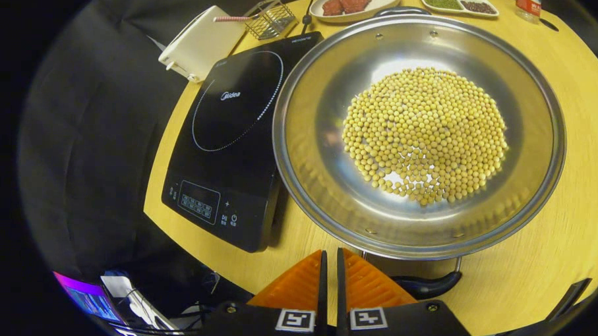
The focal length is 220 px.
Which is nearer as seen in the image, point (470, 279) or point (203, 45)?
point (470, 279)

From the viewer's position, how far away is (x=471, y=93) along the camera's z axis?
5.92 inches

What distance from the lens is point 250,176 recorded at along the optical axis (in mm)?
228

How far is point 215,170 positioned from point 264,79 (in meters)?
0.152

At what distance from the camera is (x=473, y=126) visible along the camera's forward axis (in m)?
0.147

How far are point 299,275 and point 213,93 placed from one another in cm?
33.9

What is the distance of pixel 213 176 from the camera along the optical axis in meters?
0.261

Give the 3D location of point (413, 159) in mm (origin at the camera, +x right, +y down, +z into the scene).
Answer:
(106, -9, 175)

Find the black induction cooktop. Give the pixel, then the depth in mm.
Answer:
(235, 120), 267 mm

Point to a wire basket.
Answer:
[269,18]

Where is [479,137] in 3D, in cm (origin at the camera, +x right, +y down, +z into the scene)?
(16.7, -3.3, 14.2)

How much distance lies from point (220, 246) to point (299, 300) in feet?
0.828

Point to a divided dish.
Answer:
(457, 1)

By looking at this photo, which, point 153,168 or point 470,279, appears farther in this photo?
point 153,168

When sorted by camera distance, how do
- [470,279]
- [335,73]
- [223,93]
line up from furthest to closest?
1. [223,93]
2. [335,73]
3. [470,279]

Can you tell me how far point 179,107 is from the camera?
52.0 centimetres

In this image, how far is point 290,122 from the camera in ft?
0.637

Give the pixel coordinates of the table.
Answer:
(584, 187)

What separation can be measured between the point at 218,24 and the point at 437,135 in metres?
0.529

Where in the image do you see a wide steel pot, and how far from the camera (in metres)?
(300, 141), 0.196 metres

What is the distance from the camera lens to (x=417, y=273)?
15.9cm

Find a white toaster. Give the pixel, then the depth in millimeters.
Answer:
[198,43], 358 millimeters

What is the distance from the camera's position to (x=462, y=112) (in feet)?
0.506
